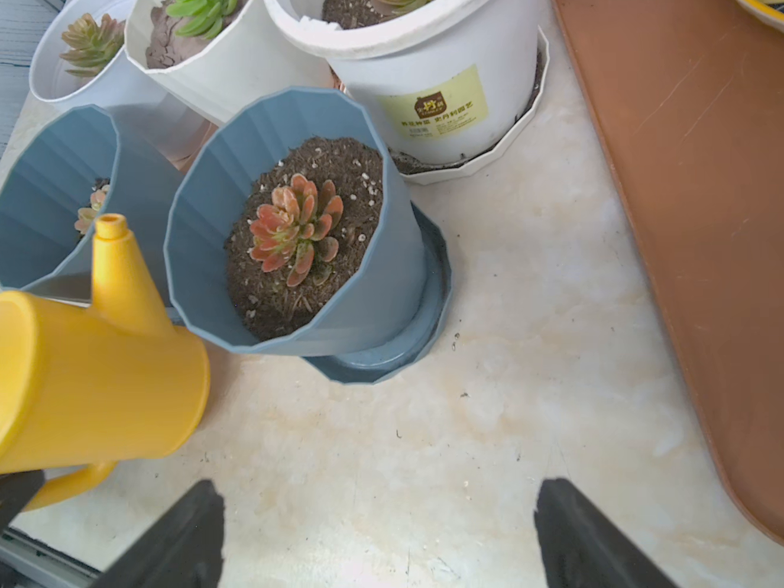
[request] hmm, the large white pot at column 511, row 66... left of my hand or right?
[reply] right
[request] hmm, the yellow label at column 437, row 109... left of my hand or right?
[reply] right
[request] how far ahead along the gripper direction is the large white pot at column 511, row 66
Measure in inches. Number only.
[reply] 8.0
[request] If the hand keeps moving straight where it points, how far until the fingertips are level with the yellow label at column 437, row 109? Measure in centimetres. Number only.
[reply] 19.4
